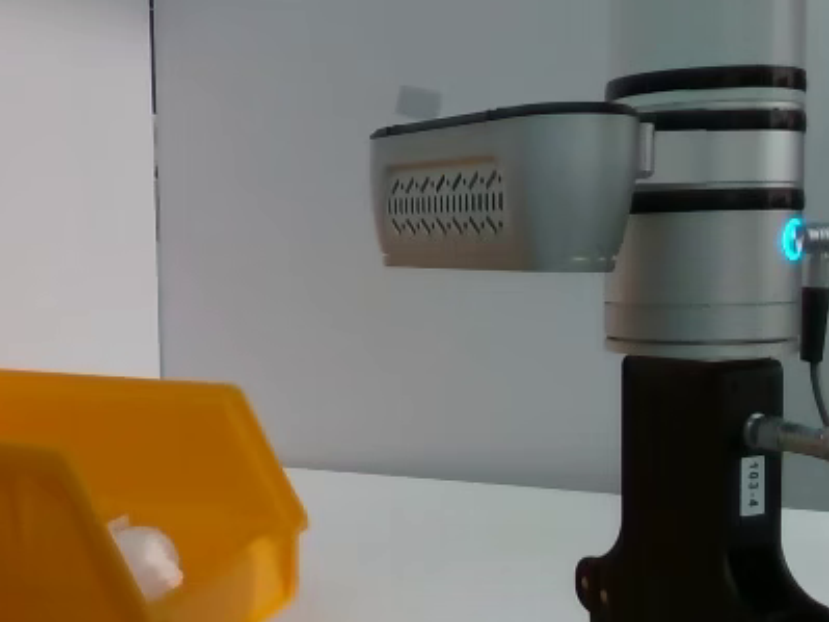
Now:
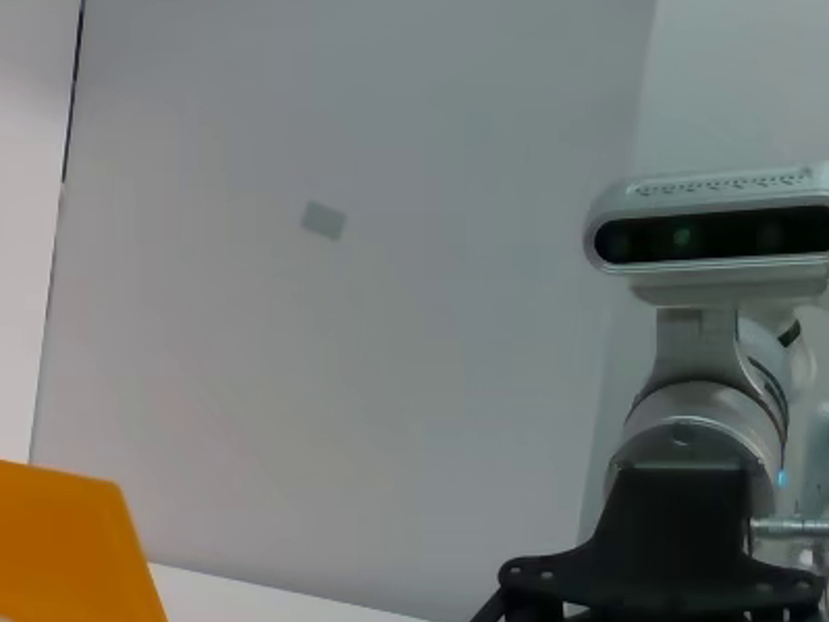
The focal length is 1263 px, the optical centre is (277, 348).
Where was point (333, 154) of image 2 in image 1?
[419, 32]
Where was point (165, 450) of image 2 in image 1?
[289, 354]
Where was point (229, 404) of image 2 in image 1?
[346, 301]
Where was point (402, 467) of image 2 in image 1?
[528, 340]
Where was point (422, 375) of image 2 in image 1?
hidden
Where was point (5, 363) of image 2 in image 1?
[122, 289]
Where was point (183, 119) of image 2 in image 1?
[263, 20]
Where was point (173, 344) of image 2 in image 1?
[283, 249]
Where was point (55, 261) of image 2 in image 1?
[157, 182]
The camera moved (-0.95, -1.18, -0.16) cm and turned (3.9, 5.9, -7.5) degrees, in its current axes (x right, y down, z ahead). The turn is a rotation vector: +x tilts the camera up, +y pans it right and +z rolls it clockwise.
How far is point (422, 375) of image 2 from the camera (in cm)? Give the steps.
Same point in image 1: hidden, so can't triangulate
Depth by eye ≈ 86.4 cm
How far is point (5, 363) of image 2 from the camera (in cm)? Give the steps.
Same point in image 1: (122, 289)
Lens distortion: small
Without the rotation = (122, 289) rotated by (-3.9, -5.9, 7.5) degrees = (-8, 346)
Shift in y = 346 − 363 = -17 px
Pixels from centre = 346 − 348 = -2 px
Depth = (focal length × move down − pixels from centre × move ahead) / shift = (1263 × (-1.18) − (-2) × (-0.16)) / (-17) = (-1490.34 − 0.32) / (-17) = -1490.66 / (-17) = 87.7 cm
